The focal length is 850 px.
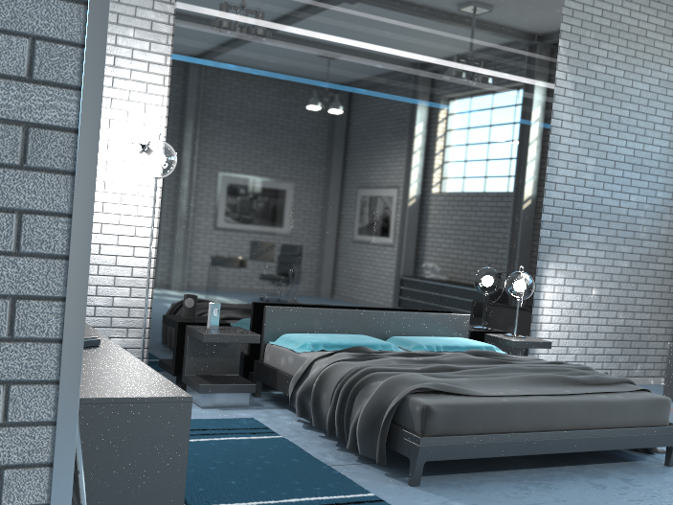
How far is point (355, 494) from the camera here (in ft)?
13.2

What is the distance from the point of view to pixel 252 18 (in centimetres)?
617

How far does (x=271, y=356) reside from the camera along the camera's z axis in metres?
6.06

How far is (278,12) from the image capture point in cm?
625

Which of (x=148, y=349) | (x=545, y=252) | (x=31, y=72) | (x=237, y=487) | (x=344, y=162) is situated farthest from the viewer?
(x=545, y=252)

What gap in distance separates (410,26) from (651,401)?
3456 mm

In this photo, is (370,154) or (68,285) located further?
(370,154)

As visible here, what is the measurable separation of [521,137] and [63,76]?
6.26 metres

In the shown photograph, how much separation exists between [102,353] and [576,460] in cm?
303

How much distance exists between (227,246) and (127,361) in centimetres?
297

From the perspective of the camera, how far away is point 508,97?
7.24 m

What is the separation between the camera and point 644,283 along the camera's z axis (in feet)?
27.3

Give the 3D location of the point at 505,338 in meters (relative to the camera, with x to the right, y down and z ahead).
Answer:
(1.39, 0.71, 6.90)

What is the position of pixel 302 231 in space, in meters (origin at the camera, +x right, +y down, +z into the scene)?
(-0.26, -0.16, 6.45)

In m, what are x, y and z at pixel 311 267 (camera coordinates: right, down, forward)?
(-0.19, 0.12, 6.50)

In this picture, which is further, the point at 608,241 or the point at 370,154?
the point at 608,241

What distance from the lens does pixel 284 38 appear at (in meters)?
6.29

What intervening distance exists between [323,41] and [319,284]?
1829mm

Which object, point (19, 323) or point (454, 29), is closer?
point (19, 323)

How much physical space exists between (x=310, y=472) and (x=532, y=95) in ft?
14.2

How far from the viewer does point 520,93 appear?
729 cm

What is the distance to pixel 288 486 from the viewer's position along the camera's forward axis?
4.06 metres

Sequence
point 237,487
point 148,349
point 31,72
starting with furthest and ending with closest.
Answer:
1. point 148,349
2. point 237,487
3. point 31,72
